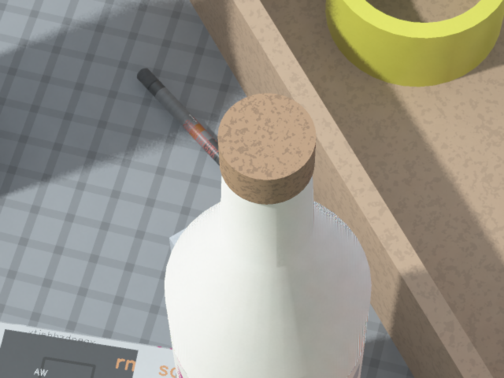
The distance between the lens and the bottle seen at (268,261) is 0.550 m.
Of pixel (290,240) and pixel (86,41), nearest the camera position is pixel (290,240).
The distance between the camera and pixel (323,214) comes out to 0.580 m.
Pixel (327,194) is at a depth of 0.790 m.
The distance between the lens and pixel (330,196) is 0.785 m.
The depth at pixel (82,113) is 0.853 m.
The segment joining the bottle seen at (268,261) and pixel (290,240) has a length of 0.014 m.
